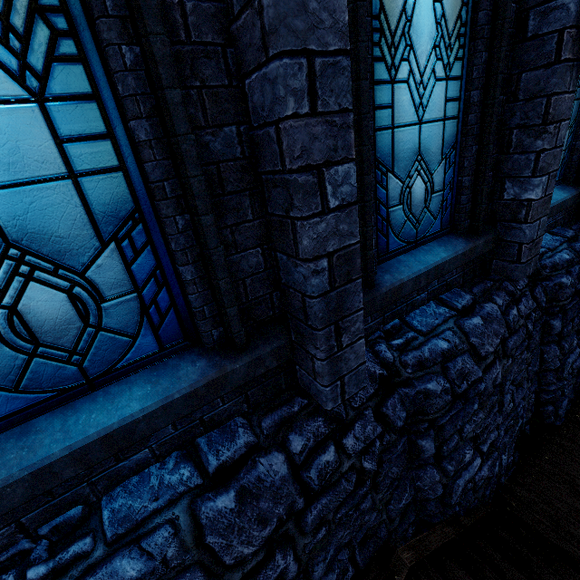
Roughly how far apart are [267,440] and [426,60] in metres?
3.29

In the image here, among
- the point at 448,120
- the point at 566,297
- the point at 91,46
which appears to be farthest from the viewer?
the point at 566,297

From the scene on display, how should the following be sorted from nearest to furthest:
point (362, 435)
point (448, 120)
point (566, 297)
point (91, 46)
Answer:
1. point (91, 46)
2. point (362, 435)
3. point (448, 120)
4. point (566, 297)

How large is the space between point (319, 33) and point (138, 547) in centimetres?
292

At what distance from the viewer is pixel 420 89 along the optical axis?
8.00 feet

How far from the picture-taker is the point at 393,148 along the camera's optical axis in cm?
246

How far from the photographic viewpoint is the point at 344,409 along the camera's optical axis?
2.49m

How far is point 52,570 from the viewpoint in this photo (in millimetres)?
1585

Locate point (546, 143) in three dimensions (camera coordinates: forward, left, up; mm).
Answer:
(2887, -2557, 1457)

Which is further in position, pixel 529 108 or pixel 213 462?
pixel 529 108

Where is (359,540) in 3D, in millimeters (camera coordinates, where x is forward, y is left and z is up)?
(2604, -622, -2250)

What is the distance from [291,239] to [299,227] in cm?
14

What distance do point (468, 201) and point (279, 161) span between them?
258 cm

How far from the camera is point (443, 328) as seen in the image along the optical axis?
3084 mm

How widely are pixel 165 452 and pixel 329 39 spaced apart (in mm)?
2631

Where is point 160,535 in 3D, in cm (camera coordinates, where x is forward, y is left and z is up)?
(176, 78, -148)

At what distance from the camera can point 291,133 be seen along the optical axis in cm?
141

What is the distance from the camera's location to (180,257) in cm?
170

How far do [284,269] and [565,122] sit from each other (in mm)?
3399

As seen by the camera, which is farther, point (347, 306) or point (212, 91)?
point (347, 306)

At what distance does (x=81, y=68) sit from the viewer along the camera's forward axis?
1.31m

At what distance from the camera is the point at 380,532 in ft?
9.30

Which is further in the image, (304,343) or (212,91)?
(304,343)
